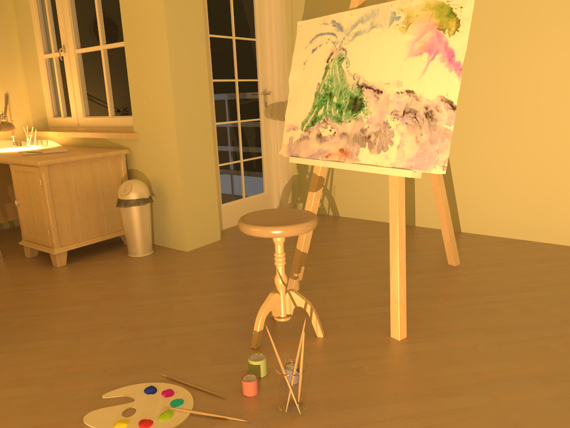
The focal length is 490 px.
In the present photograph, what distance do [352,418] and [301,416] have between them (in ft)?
0.56

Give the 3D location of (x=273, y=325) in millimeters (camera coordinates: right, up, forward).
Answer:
(-54, -529, 2351)

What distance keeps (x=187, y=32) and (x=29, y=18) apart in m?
1.97

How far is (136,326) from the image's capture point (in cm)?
240

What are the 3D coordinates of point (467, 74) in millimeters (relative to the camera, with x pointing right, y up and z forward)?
(1282, 973, 3460)

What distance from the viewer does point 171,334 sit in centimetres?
231

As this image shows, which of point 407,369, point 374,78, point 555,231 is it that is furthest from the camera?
point 555,231

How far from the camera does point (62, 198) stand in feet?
10.9

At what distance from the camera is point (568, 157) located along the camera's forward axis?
3.20m

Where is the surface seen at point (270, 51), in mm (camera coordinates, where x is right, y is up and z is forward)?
(-127, 1402, 4266)

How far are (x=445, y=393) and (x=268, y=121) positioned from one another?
10.1 ft

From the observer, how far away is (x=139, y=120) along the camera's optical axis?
3.54m

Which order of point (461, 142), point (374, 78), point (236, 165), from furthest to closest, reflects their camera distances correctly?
1. point (236, 165)
2. point (461, 142)
3. point (374, 78)

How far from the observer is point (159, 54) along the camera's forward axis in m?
3.27

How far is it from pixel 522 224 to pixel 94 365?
9.44 ft

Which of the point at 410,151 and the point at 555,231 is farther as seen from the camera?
the point at 555,231

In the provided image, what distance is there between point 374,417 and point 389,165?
1012mm

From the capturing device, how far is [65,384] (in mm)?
1930

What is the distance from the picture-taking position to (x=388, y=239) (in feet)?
11.9

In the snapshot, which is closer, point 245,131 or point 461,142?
point 461,142

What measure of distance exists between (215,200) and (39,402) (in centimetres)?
209

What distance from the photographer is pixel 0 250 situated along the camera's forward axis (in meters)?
3.59

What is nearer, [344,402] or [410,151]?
[344,402]
